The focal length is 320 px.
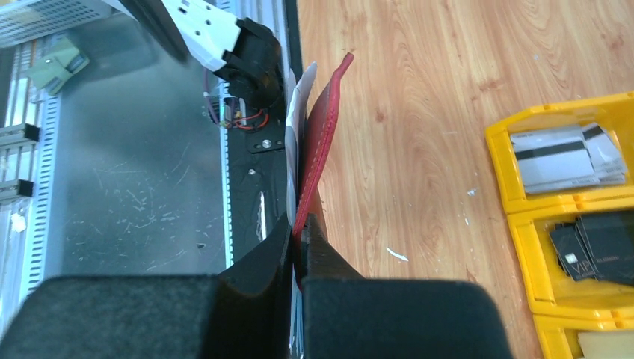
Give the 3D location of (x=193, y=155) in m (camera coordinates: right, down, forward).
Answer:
(-0.205, -0.038, 0.544)

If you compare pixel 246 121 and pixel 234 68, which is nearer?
pixel 234 68

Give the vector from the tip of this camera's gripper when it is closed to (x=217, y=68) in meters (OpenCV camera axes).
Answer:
(-0.117, -0.158, 0.257)

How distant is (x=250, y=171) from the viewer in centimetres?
51.5

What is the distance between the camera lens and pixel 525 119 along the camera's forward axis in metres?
0.40

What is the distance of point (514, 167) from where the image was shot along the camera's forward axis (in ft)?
1.33

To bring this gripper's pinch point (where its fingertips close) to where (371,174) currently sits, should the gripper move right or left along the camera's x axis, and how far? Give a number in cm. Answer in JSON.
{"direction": "right", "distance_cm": 9.3}

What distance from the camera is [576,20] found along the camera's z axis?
479 millimetres

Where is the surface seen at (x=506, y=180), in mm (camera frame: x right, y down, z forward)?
(248, 4, 412)

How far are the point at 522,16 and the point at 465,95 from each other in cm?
15.9

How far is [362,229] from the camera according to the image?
0.47 m

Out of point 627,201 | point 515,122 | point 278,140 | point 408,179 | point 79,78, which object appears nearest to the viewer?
point 627,201

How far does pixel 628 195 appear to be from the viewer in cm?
34.7

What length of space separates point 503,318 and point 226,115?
0.51 meters

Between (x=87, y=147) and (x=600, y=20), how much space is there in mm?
871

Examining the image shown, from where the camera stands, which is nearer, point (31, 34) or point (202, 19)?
point (202, 19)

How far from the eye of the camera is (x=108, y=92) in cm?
61.1

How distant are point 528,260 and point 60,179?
0.76 meters

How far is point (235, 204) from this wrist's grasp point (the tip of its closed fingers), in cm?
37.9

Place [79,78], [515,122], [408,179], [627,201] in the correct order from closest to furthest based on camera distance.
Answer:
1. [627,201]
2. [515,122]
3. [408,179]
4. [79,78]

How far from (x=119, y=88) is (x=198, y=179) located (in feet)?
0.85

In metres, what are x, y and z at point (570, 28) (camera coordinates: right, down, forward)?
(0.385, -0.225, 0.479)

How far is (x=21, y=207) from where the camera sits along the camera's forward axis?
1.921ft

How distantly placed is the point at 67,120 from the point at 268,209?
1.483ft

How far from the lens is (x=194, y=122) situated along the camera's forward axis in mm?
560

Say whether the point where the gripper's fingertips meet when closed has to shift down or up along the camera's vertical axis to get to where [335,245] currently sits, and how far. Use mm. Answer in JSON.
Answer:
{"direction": "down", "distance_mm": 80}

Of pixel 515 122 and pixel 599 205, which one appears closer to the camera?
pixel 599 205
